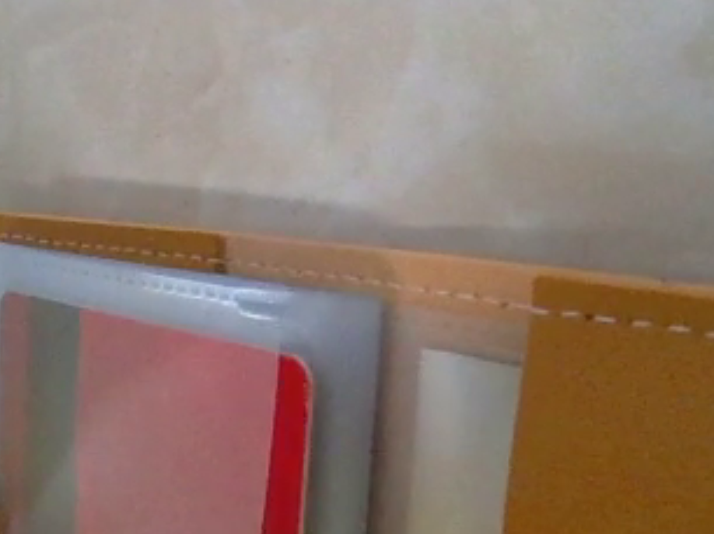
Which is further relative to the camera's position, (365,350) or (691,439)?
(365,350)

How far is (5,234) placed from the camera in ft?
0.453

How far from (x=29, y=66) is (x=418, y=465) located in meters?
0.088

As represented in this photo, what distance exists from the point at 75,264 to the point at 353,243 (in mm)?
41

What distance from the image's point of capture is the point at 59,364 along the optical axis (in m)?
0.121

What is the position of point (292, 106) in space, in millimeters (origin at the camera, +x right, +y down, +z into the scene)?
(-7, -18, 105)

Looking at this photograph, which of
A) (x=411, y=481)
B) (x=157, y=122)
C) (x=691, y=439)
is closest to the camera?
(x=691, y=439)

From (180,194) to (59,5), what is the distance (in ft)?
0.124

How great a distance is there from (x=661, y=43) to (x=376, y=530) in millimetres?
54

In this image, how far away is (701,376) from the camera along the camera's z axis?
0.232 feet

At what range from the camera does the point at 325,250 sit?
0.100 meters

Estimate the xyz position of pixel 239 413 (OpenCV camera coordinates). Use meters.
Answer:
(-0.013, 0.016, 0.099)

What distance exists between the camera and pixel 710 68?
76 millimetres

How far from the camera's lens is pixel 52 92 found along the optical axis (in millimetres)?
135

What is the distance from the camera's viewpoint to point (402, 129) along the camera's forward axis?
95mm

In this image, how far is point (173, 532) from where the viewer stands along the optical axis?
0.106 metres

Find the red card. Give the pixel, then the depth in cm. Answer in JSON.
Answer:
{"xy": [162, 469], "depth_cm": 10.7}
